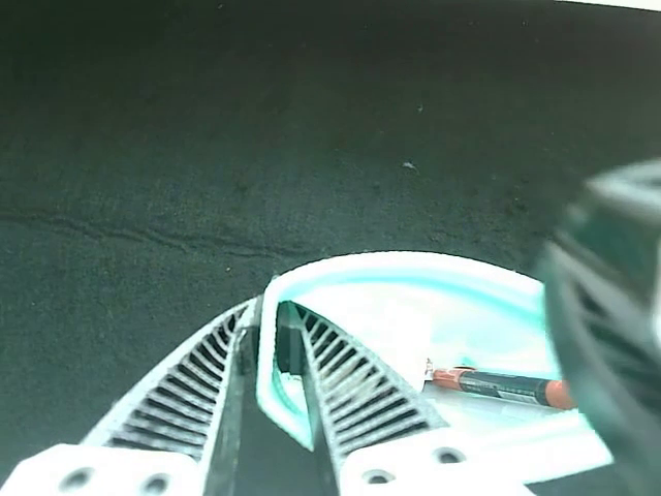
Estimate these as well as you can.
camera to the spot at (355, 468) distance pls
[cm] About 7.6 centimetres.
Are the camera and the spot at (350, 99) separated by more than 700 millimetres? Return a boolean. False
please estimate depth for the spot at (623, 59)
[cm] About 32.1 centimetres.
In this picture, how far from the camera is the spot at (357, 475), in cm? About 7.5 centimetres.
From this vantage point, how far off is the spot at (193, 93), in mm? About 420 millimetres.
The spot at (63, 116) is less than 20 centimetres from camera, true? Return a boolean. False
